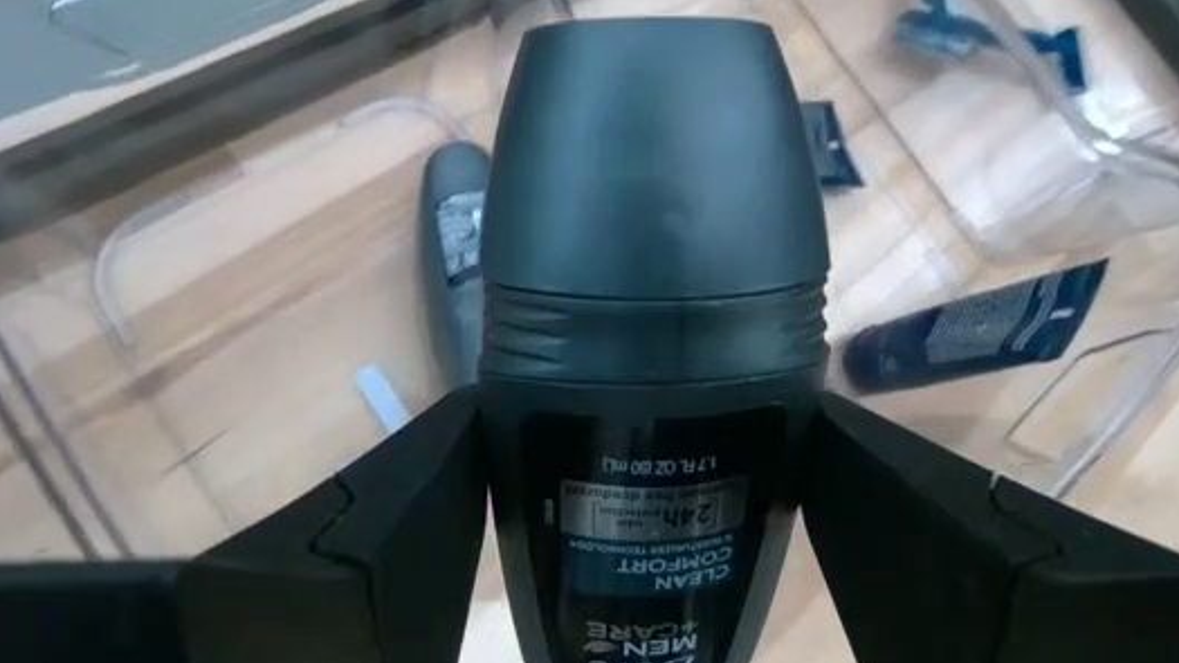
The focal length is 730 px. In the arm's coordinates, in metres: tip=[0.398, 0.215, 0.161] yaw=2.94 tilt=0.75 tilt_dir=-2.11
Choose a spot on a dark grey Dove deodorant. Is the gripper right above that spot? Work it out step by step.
Dark grey Dove deodorant: at (652, 313)
Where the gripper would land: (646, 425)
Gap right in the image ≈ -0.012 m
Gap up in the image ≈ 0.006 m
Image right, in the arm's axes = (cos(yaw), sin(yaw)) = (cos(2.94), sin(2.94)) = (-0.980, 0.200)
Image up, in the arm's axes = (-sin(yaw), cos(yaw)) = (-0.200, -0.980)
Move = gap right × image right + gap up × image up = -0.012 × (-0.980, 0.200) + 0.006 × (-0.200, -0.980) = (0.011, -0.008) m
Goal = tip + move = (0.398, 0.215) + (0.011, -0.008) = (0.409, 0.207) m
Distance to move = √(0.011² + (-0.008)²) = 0.014 m
Lined up (within 0.02 m)? 0.014 < 0.02, so yes
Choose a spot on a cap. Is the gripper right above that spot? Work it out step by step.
Cap: at (656, 135)
Where the gripper would land: (646, 425)
Gap right in the image ≈ -0.013 m
Gap up in the image ≈ 0.025 m
Image right, in the arm's axes = (cos(yaw), sin(yaw)) = (cos(2.94), sin(2.94)) = (-0.980, 0.200)
Image up, in the arm's axes = (-sin(yaw), cos(yaw)) = (-0.200, -0.980)
Move = gap right × image right + gap up × image up = -0.013 × (-0.980, 0.200) + 0.025 × (-0.200, -0.980) = (0.008, -0.027) m
Goal = tip + move = (0.398, 0.215) + (0.008, -0.027) = (0.406, 0.188) m
Distance to move = √(0.008² + (-0.027)²) = 0.028 m
Lined up (within 0.02 m)? 0.028 ≥ 0.02, so no
